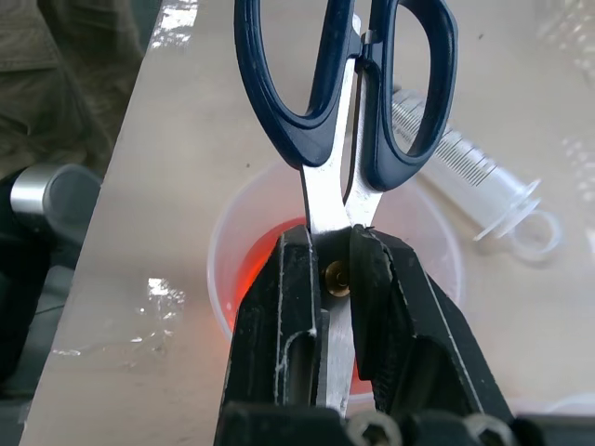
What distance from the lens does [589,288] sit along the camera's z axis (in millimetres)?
220

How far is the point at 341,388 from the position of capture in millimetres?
94

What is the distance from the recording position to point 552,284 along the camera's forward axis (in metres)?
0.223

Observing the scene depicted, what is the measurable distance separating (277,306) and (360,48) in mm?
76

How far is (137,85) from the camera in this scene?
290mm

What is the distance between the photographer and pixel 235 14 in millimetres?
83

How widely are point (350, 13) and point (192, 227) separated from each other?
17.3 centimetres

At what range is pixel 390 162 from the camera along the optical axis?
4.00 inches

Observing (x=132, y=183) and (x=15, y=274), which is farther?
(x=15, y=274)

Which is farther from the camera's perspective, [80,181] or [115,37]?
[115,37]

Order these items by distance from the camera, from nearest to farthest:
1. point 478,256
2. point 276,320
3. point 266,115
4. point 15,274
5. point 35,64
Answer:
point 276,320, point 266,115, point 478,256, point 15,274, point 35,64

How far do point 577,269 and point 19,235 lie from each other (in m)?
0.446

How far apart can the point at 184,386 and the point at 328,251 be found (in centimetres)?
15.2

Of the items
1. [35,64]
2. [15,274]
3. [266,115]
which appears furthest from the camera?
[35,64]

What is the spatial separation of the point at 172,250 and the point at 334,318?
166 mm

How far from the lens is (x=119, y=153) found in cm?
26.4

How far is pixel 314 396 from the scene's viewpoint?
0.213 ft

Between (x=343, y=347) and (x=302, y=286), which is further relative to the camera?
(x=343, y=347)

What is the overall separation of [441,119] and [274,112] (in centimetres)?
5.6

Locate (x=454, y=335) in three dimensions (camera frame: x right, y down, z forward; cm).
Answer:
(2.7, 1.9, 6.1)

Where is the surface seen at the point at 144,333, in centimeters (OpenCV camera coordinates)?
(-8.7, 6.5, 21.5)

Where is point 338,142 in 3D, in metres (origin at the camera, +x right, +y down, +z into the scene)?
(0.013, -0.021, 0.099)

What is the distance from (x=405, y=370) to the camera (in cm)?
6.3
